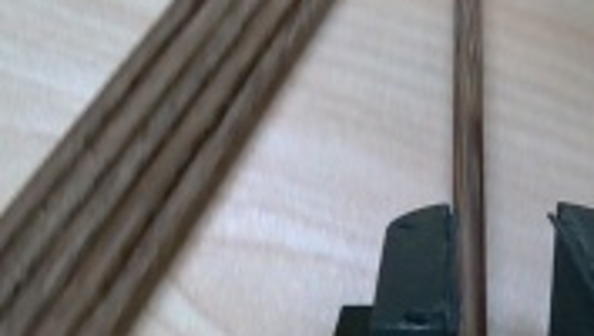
Please determine how far apart the surface at x=461, y=159 and the surface at x=270, y=65 are.
a. 4 centimetres
b. 8 centimetres
a
Judging from the image, how far is the surface at x=31, y=220 from the surface at x=347, y=8?
a. 3 centimetres
b. 8 centimetres
c. 36 centimetres
d. 16 centimetres
b
camera to the surface at x=461, y=159 distance pls
a. 14 centimetres
b. 8 centimetres
a
what is distance of the surface at x=226, y=89 to the camera
a. 7 centimetres
b. 32 centimetres
c. 15 centimetres
c
Can you tell how far the surface at x=31, y=220 is from the camera?
a. 15 centimetres
b. 147 centimetres
c. 68 centimetres
d. 31 centimetres
a
Where along the depth axis is the surface at x=347, y=8, counting from the camera?
a. 61 centimetres
b. 31 centimetres
c. 16 centimetres
c
